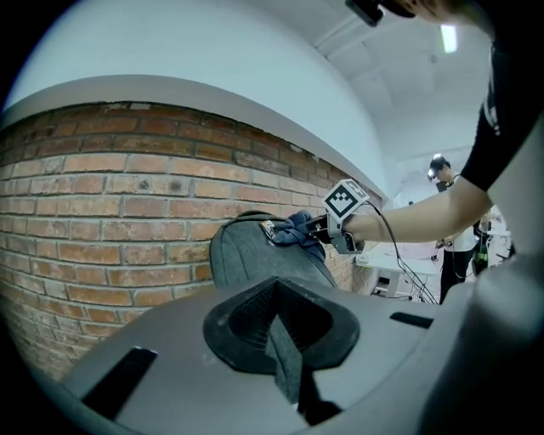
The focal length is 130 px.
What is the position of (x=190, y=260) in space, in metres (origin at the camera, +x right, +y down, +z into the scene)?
(-0.222, 0.118, 0.295)

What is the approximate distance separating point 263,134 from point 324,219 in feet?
1.290

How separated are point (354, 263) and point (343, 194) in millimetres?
924

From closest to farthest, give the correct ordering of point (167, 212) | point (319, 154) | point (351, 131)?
1. point (167, 212)
2. point (319, 154)
3. point (351, 131)

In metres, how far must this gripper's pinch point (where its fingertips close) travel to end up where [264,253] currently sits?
0.182

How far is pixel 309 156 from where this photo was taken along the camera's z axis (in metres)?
0.600

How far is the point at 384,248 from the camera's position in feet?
3.798

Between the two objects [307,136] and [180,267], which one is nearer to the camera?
[180,267]

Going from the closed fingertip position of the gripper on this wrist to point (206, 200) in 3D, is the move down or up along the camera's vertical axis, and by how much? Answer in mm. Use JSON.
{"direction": "up", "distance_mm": 96}

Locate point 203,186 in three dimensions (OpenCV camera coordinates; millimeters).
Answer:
(-196, -83, 324)

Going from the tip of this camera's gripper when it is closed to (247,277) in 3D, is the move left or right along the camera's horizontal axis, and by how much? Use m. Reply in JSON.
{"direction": "left", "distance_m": 0.056}

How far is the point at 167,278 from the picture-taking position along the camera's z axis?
0.833 ft

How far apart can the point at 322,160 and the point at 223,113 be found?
563 millimetres

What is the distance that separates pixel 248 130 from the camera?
40.5 cm

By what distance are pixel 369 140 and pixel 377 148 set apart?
0.419 meters

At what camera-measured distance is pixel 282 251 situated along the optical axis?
1.021 ft

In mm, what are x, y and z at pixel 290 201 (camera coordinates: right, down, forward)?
(65, -59, 512)

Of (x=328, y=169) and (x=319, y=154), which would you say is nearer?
(x=319, y=154)

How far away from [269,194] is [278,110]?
0.898ft

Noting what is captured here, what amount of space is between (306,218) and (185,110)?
498mm

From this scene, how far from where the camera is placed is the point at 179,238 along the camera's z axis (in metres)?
0.282

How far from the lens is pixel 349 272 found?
0.844m

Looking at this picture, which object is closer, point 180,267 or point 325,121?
point 180,267

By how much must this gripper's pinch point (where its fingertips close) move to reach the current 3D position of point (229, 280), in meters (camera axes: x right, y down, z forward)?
(-0.088, 0.061, 0.095)

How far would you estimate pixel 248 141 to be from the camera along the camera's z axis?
40.6 centimetres

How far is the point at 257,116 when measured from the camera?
32.5 centimetres

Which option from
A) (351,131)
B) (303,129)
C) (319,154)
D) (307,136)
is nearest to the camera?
(303,129)
